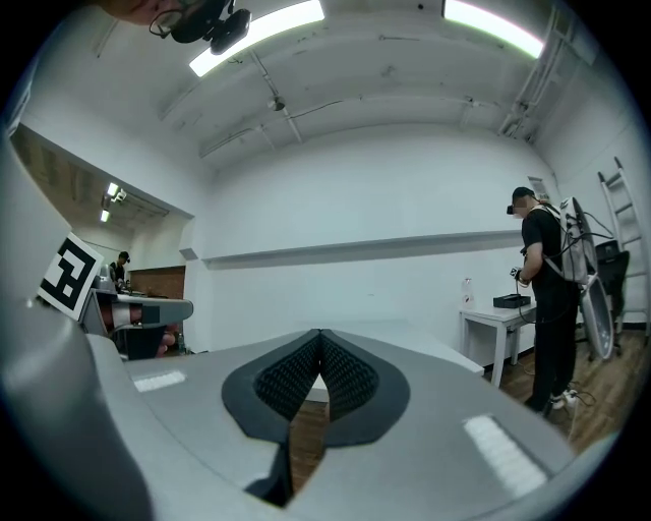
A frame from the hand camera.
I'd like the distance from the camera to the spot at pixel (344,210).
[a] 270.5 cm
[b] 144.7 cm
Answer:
b
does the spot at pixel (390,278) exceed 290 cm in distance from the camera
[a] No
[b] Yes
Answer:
a
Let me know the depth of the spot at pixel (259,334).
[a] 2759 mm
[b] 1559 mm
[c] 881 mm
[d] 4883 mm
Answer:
b
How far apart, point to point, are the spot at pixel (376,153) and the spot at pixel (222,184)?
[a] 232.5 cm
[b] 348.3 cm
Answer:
a
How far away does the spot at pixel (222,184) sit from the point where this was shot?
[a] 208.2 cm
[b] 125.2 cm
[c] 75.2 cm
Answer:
a
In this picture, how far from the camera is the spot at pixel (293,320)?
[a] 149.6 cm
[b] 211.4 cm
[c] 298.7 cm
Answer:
a
